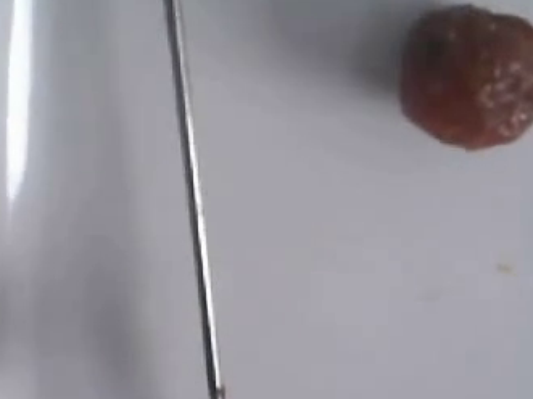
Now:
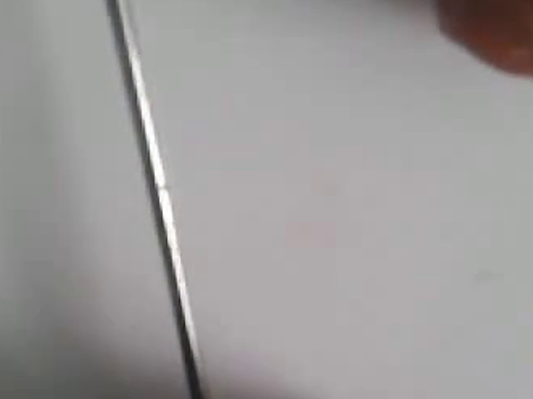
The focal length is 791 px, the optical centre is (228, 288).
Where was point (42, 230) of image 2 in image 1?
[111, 240]
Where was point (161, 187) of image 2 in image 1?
[199, 213]
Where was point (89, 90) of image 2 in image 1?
[155, 141]
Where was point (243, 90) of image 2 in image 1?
[263, 147]
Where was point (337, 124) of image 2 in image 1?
[328, 174]
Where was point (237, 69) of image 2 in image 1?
[260, 132]
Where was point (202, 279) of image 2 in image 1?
[224, 284]
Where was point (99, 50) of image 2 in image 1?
[164, 114]
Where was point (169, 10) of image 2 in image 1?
[216, 89]
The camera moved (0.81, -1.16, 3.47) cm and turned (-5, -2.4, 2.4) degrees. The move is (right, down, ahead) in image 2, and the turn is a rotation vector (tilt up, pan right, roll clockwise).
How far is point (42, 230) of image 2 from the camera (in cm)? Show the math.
In image 1: (111, 240)
Lens distortion: small
With the camera's turn undone = (111, 240) rotated by (5, 2.4, -2.4) degrees = (140, 175)
Disparity in x = 140 - 42 = 98 px
Pixels from centre = 140 - 228 = -88 px
Depth = (focal length * move right - pixels from centre * move ahead) / disparity = (791 * 0.81 - (-88) * 3.47) / 98 = (640.71 - (-305.36)) / 98 = 946.07 / 98 = 9.7 cm
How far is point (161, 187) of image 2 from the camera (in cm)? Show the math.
In image 1: (199, 213)
Lens distortion: small
With the camera's turn undone = (199, 213) rotated by (5, 2.4, -2.4) degrees = (227, 143)
Disparity in x = 227 - 161 = 66 px
Pixels from centre = 227 - 228 = -1 px
Depth = (focal length * move right - pixels from centre * move ahead) / disparity = (791 * 0.81 - (-1) * 3.47) / 66 = (640.71 - (-3.47)) / 66 = 644.18 / 66 = 9.8 cm
